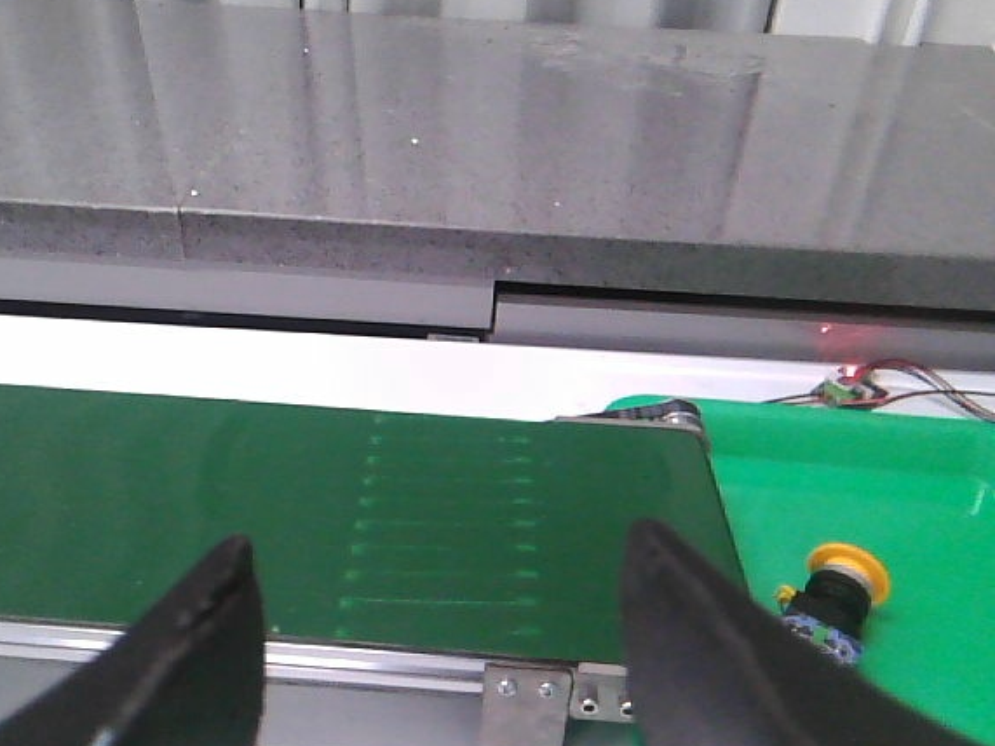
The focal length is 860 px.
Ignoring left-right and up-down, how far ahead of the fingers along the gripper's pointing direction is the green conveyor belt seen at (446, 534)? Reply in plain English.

23.0 cm or so.

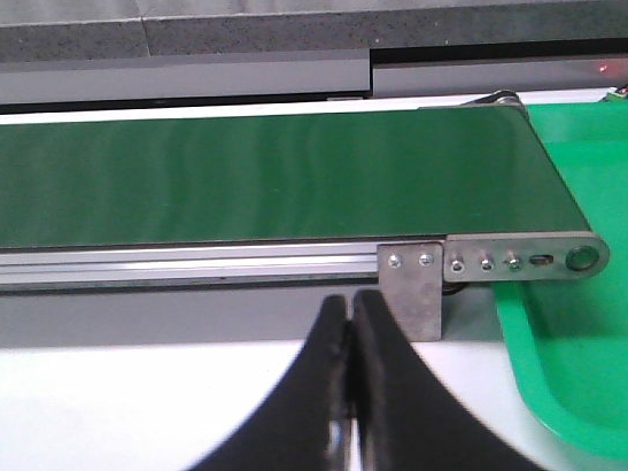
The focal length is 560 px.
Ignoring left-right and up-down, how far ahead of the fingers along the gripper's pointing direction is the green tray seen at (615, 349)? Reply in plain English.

15.5 cm or so.

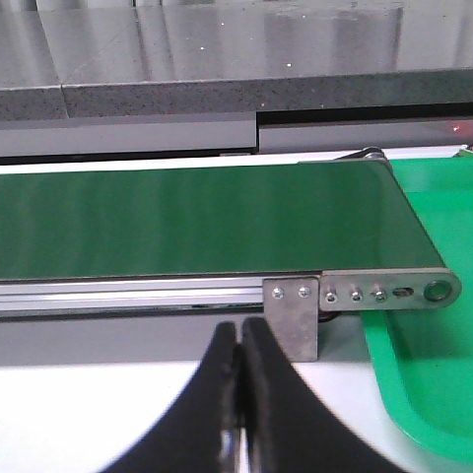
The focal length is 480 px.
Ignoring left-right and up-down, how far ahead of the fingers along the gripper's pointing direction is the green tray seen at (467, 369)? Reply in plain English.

15.6 cm or so.

